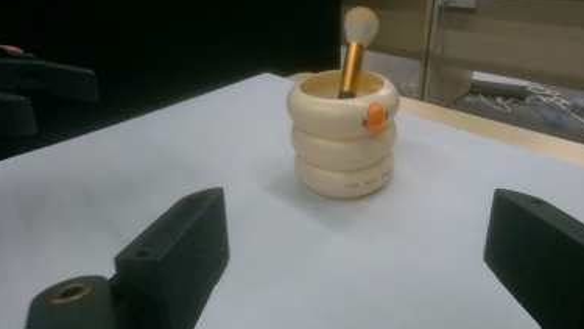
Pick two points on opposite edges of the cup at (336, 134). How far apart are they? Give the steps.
Physical size ≈ 9.6 cm
Opposite edges: (292, 134), (396, 134)
Apparent size = 396 - 292 = 104 px
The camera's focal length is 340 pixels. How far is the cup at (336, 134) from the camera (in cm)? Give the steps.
Distance = focal length * physical size / apparent size = 340 * 9.6 / 104 = 31.4 cm
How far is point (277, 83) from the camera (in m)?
0.610
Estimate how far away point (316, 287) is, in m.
0.249
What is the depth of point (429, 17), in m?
1.632
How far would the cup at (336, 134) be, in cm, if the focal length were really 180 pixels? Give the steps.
Distance = focal length * physical size / apparent size = 180 * 9.6 / 104 = 16.6 cm
